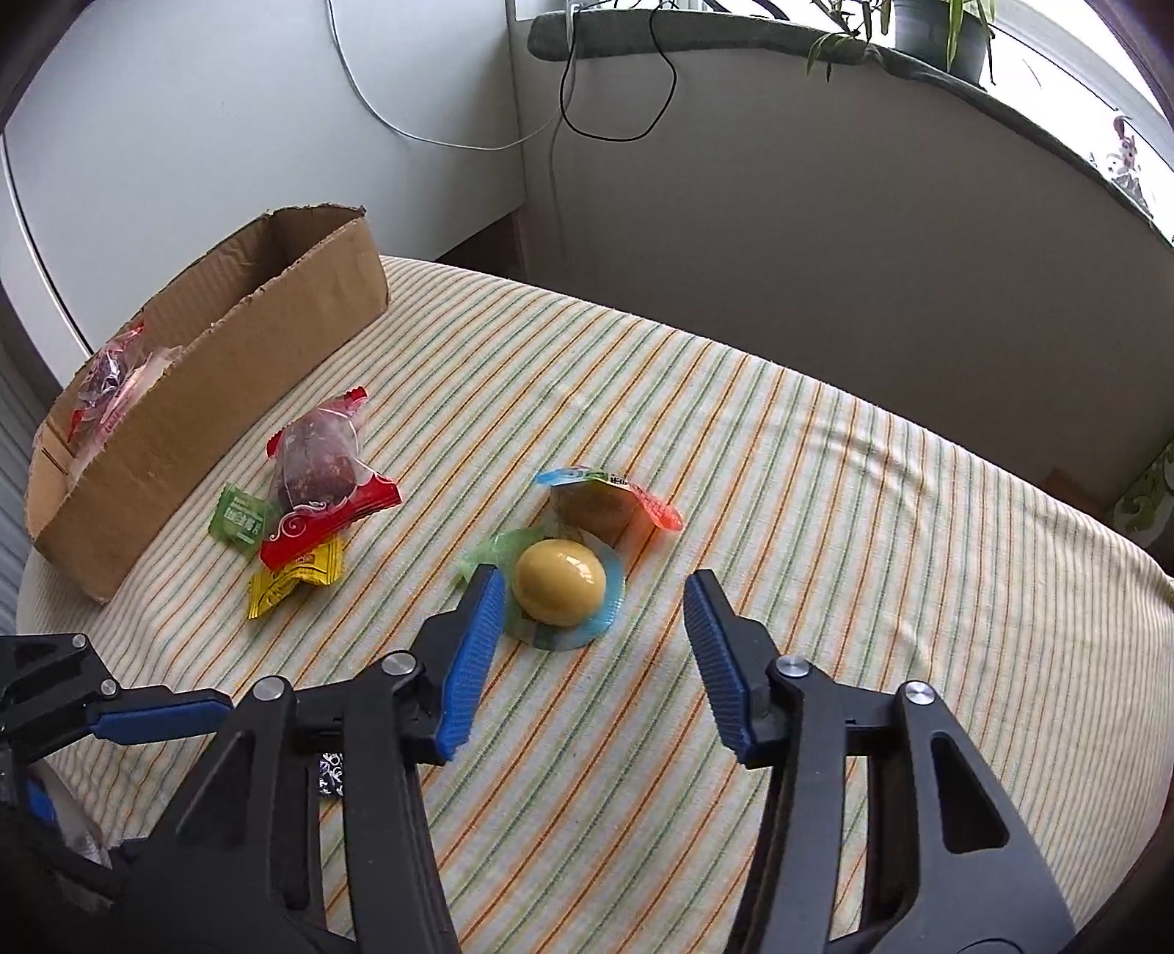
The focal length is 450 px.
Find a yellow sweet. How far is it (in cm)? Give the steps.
Position in the image: (560, 581)
Edge pixels: (513, 577), (604, 587)
Size in the image = √((604 − 513)² + (587 − 577)²) = 92 px
Physical size ≈ 2.7 cm
Distance from the camera = focal length × physical size ÷ size in the image = 450 × 2.7 ÷ 92 = 13.2 cm
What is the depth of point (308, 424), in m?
0.14
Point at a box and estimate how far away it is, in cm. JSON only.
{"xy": [275, 299], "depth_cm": 16.5}
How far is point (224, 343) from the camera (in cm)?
15.0
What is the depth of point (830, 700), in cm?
6.4
